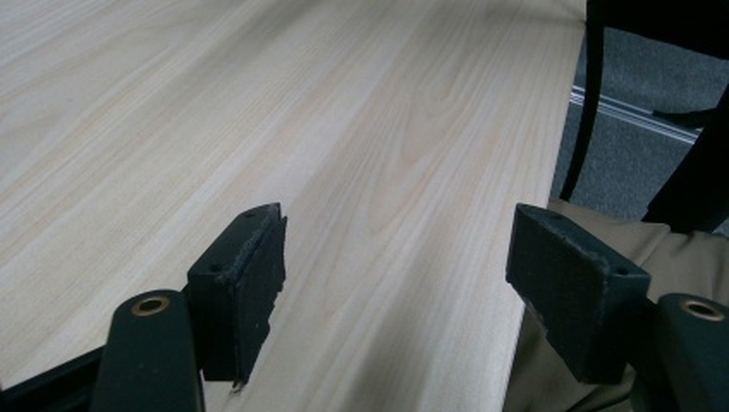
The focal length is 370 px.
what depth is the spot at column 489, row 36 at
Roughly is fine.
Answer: 25 cm or so.
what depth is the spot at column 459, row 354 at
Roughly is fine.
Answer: 14 cm or so.
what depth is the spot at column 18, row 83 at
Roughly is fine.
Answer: 20 cm or so.
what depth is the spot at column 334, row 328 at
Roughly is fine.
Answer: 14 cm or so.
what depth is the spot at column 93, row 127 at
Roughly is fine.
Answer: 18 cm or so.
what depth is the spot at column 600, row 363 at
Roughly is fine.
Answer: 7 cm or so.
